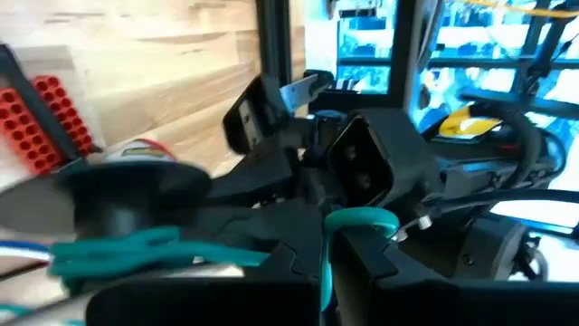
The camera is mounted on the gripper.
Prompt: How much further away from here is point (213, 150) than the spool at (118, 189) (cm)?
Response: roughly 30.1 centimeters

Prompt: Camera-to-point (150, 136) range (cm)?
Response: roughly 30.9 centimeters

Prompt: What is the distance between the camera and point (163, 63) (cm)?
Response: roughly 30.9 centimeters

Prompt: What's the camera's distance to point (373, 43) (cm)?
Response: roughly 308.7 centimeters

